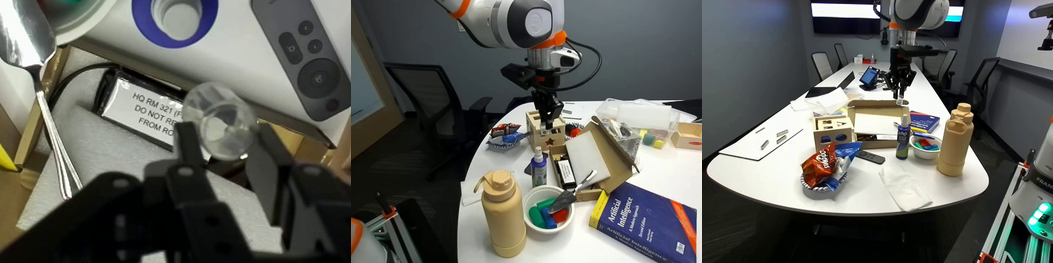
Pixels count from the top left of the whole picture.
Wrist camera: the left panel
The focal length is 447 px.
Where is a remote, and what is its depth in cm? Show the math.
Position in the image: (303, 45)
Opposite edges: (278, 60), (328, 35)
Apparent span = sqrt((328 - 278)^2 + (60 - 35)^2) = 56 px
Actual span: about 4.8 cm
Depth = focal length * actual span / apparent span = 447 * 4.8 / 56 = 38.3 cm
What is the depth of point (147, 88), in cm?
38.5
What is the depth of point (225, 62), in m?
0.411
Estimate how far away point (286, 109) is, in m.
0.426
